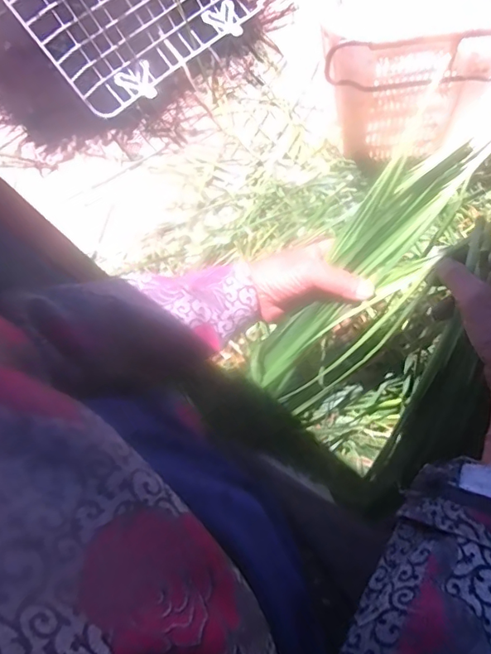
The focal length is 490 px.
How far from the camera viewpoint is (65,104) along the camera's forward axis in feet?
3.55

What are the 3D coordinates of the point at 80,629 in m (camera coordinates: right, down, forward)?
(-0.057, 0.106, 0.203)

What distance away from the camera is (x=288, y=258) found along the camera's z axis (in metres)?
0.44

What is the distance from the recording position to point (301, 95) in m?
1.03

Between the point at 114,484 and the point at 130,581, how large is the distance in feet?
0.13

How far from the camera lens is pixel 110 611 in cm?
21.4

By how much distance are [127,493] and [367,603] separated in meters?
0.19

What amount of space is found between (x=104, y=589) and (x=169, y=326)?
0.800 ft

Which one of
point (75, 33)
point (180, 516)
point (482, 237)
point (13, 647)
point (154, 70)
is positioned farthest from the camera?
point (154, 70)

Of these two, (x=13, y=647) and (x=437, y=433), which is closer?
(x=13, y=647)

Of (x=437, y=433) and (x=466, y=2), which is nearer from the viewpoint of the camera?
(x=437, y=433)

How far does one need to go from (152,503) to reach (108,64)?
2.988 feet

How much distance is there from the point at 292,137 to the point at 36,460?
0.92 meters

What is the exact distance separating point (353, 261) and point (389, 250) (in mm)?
34

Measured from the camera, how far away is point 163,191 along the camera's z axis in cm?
100.6

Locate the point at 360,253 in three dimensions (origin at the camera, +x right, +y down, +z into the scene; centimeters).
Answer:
(10.7, -7.0, 43.9)

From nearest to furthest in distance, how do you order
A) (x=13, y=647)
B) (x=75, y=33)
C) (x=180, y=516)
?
1. (x=13, y=647)
2. (x=180, y=516)
3. (x=75, y=33)

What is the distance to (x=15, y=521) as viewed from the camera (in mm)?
213

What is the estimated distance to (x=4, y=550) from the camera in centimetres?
20.4

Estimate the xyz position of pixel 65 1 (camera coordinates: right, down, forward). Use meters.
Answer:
(-0.309, -0.568, 0.826)

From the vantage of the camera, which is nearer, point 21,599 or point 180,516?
point 21,599

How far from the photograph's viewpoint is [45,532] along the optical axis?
0.22 m

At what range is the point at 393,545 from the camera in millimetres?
354
